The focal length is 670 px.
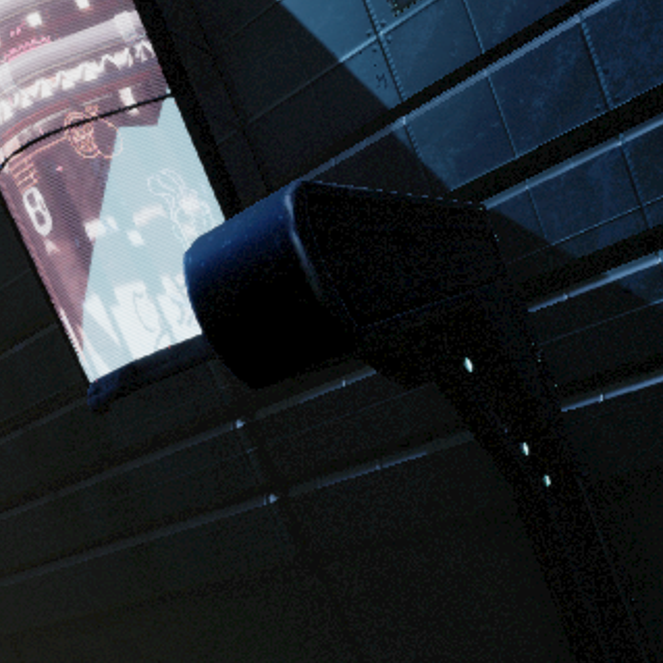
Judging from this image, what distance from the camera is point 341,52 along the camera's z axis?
650 centimetres

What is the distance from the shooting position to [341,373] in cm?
691

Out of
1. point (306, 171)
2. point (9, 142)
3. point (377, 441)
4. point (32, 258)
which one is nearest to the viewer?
point (377, 441)

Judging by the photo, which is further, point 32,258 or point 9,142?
point 9,142

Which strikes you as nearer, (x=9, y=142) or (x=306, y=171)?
(x=306, y=171)

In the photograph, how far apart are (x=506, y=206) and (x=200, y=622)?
20.6 ft

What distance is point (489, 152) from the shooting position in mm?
5832

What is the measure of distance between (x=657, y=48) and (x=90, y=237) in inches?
235

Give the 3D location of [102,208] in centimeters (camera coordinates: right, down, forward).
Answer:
(-255, -129, 791)

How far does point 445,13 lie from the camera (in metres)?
6.07

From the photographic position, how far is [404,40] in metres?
6.25

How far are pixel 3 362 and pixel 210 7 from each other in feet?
16.1

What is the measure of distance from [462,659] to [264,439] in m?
3.25

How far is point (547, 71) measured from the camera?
558 centimetres

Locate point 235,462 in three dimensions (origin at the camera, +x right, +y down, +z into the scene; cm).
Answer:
(-107, 151, 737)

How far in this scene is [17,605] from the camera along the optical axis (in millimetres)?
9420

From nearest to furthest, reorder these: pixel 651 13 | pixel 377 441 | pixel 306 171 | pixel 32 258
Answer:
pixel 651 13, pixel 377 441, pixel 306 171, pixel 32 258

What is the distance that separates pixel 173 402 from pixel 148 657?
3.98 m

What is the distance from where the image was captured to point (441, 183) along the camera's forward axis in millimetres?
6031

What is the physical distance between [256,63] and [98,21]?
1848 mm

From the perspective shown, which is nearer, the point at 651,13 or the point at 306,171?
the point at 651,13

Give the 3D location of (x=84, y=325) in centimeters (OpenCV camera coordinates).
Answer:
(-289, 0, 801)

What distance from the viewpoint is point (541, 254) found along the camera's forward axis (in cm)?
574
